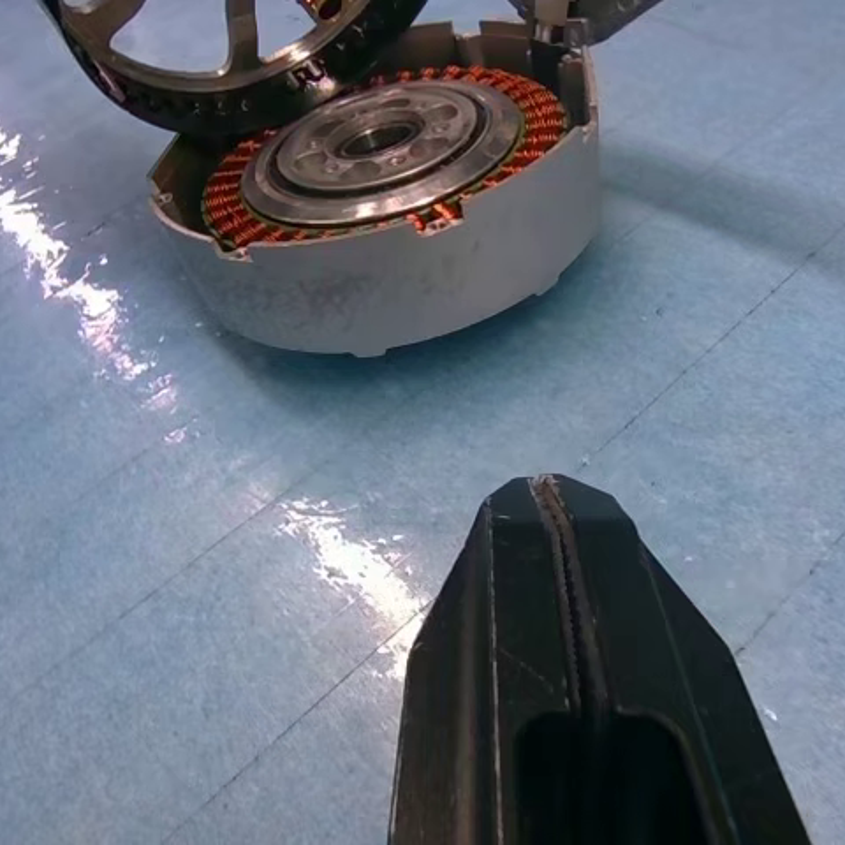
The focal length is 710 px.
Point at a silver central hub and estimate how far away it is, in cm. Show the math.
Position in the image: (381, 154)
Edge pixels: (243, 190), (522, 114)
Apparent span = √((522 - 243)² + (190 - 114)²) = 289 px
Real span ≈ 6.4 cm
Depth = focal length × real span / apparent span = 710 × 6.4 / 289 = 15.7 cm
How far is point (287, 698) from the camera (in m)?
0.12
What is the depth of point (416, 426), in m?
0.15
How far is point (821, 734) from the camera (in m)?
0.10
